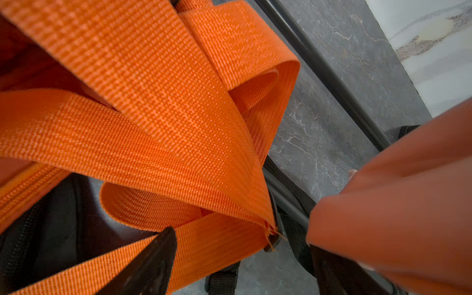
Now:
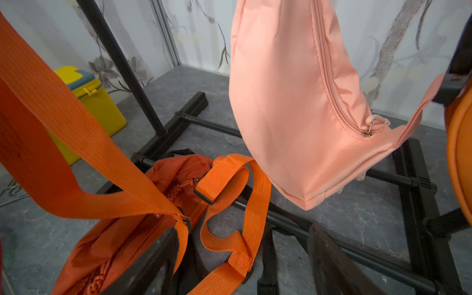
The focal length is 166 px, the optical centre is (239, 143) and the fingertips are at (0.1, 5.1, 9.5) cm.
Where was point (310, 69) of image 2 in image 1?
out of view
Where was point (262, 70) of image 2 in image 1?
out of view
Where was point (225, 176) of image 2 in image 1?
[219, 76]
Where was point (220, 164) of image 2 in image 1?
[206, 23]
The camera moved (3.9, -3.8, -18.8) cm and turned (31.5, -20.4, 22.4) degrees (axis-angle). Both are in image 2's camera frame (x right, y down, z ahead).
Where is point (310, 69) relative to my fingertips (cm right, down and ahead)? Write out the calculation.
Match in image 1: out of view, so can't triangulate
Depth by eye ≈ 19.3 cm
Right of the camera ≈ 8.3 cm
Down from the camera ≈ -7.9 cm
From the fingertips = (right, down, depth) - fingertips = (8.3, -7.9, 19.3) - (0.1, 5.1, 9.5) = (8.2, -13.0, 9.8) cm
If I closed now, would that point be between the fingertips? no
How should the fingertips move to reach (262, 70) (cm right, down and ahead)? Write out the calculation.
Match in image 1: out of view, so can't triangulate
Depth by eye ≈ 17.6 cm
Right of the camera ≈ 2.5 cm
Down from the camera ≈ -7.1 cm
From the fingertips = (right, down, depth) - fingertips = (2.5, -7.1, 17.6) - (0.1, 5.1, 9.5) = (2.4, -12.2, 8.1) cm
If I closed now, would that point be between the fingertips? no
